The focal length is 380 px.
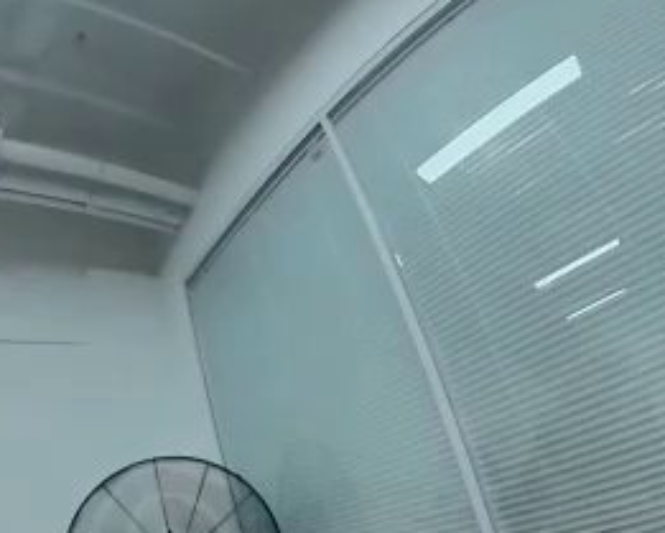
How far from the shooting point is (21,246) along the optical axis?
5.846 feet

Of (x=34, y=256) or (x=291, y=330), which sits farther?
(x=34, y=256)

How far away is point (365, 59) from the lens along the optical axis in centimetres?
140.1

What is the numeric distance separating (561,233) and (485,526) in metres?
0.696

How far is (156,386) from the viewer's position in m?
1.655

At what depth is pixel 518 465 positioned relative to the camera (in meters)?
0.710

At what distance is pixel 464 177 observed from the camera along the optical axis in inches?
40.06

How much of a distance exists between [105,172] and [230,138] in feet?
1.925

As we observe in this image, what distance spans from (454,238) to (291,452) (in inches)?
33.68

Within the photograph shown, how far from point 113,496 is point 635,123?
1763mm

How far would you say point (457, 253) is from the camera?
0.974m

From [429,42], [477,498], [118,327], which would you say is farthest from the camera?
[118,327]

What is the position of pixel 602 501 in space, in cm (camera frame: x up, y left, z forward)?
(-43.3, -55.2, 56.8)

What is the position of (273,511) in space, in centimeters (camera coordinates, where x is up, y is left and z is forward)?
(-85.6, 22.8, 118.4)

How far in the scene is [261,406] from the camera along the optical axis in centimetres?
135.2

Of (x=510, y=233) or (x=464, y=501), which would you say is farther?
(x=510, y=233)

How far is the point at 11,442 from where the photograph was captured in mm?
1141

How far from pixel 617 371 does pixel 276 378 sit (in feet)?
3.480

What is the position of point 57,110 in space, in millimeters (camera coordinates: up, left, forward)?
(957, 1505, 2009)

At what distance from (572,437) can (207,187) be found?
1.873 meters

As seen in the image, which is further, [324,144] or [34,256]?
[34,256]

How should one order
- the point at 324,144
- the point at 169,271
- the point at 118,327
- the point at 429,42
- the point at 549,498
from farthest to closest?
the point at 169,271 > the point at 118,327 > the point at 324,144 > the point at 429,42 > the point at 549,498

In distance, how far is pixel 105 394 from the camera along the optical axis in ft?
4.928
